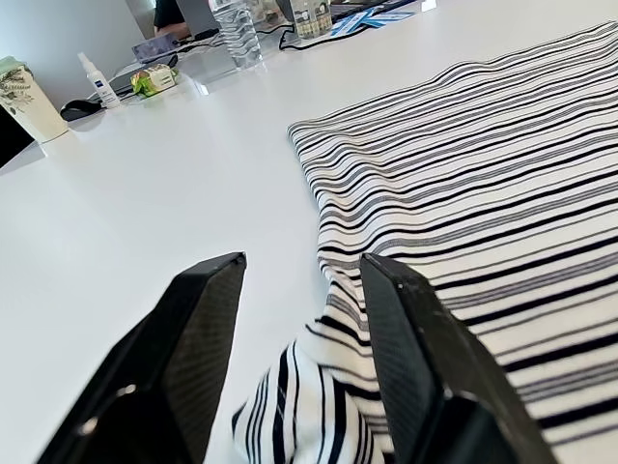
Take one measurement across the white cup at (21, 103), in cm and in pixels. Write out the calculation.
Real size ≈ 8.1 cm
Endpoints: (8, 113), (42, 90)
Size in pixels = √((42 − 8)² + (113 − 90)²) = 41 px
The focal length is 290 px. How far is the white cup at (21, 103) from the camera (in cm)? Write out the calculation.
Depth = focal length × real size / size in pixels = 290 × 8.1 / 41 = 57.3 cm
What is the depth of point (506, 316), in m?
0.126
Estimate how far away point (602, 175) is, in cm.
16.7
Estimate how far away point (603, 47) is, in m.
0.287
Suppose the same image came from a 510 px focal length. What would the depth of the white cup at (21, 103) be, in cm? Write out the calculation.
Depth = focal length × real size / size in pixels = 510 × 8.1 / 41 = 100.8 cm
